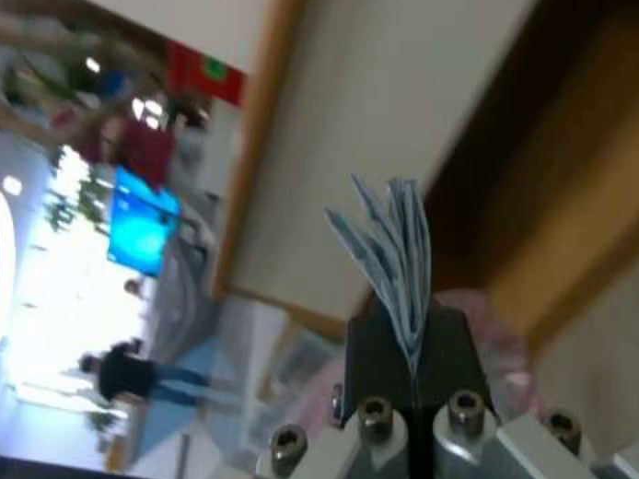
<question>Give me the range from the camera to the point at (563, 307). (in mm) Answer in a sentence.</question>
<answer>From the lens, the point at (563, 307) is about 516 mm away.</answer>
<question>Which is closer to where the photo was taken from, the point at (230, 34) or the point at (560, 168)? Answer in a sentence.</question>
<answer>Of the point at (230, 34) and the point at (560, 168), nearest the camera position is the point at (560, 168).</answer>
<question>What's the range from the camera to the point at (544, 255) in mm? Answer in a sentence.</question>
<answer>The point at (544, 255) is at a depth of 545 mm.</answer>
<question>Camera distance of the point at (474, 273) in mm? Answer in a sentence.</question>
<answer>The range from the camera to the point at (474, 273) is 658 mm.</answer>
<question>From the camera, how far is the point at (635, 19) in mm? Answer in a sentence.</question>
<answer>The distance between the lens and the point at (635, 19) is 476 mm.</answer>
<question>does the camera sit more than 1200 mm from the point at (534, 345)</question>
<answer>nope</answer>
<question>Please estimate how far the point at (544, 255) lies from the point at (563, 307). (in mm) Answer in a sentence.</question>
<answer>The estimated distance from the point at (563, 307) to the point at (544, 255) is 56 mm.</answer>
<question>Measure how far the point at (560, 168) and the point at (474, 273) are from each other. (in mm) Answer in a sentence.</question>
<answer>The direct distance between the point at (560, 168) and the point at (474, 273) works out to 170 mm.</answer>
